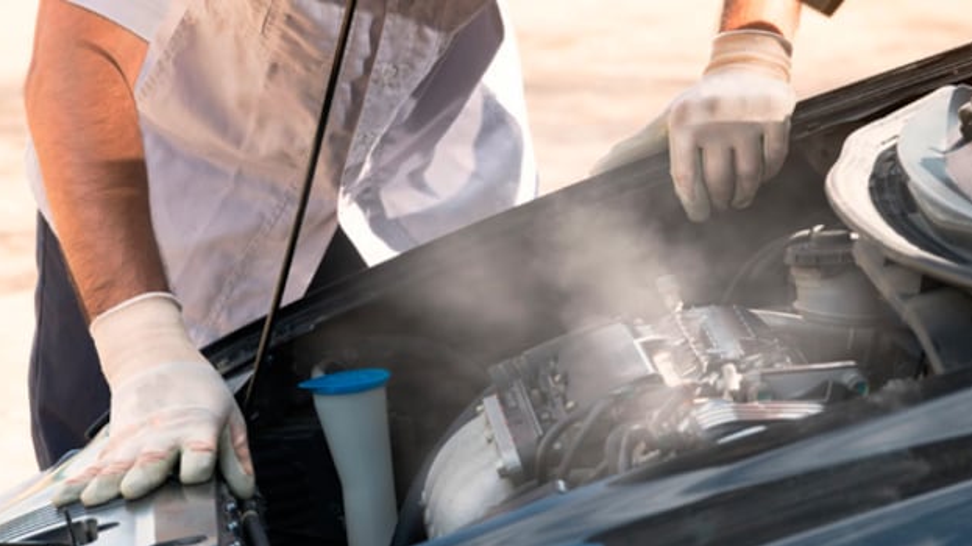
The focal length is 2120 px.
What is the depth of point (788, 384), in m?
1.827
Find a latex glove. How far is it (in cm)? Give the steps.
Location: (159, 409)
Endpoints: (145, 294), (167, 476)
Size in the image = sqrt((167 - 145)^2 + (476 - 294)^2) = 183 px
True size ≈ 17.3 cm
Depth = focal length * true size / size in the image = 2120 * 17.3 / 183 = 200.4 cm
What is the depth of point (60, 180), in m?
2.335
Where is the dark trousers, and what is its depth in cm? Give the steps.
Location: (75, 353)
Endpoints: (28, 381), (340, 231)
Size in the image = sqrt((340 - 28)^2 + (381 - 231)^2) = 346 px
True size ≈ 43.4 cm
Depth = focal length * true size / size in the image = 2120 * 43.4 / 346 = 265.9 cm
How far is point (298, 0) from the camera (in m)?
2.358
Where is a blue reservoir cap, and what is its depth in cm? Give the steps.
Location: (347, 381)
Endpoints: (300, 387), (387, 376)
Size in the image = sqrt((387 - 300)^2 + (387 - 376)^2) = 88 px
True size ≈ 8.2 cm
Depth = focal length * true size / size in the image = 2120 * 8.2 / 88 = 197.5 cm
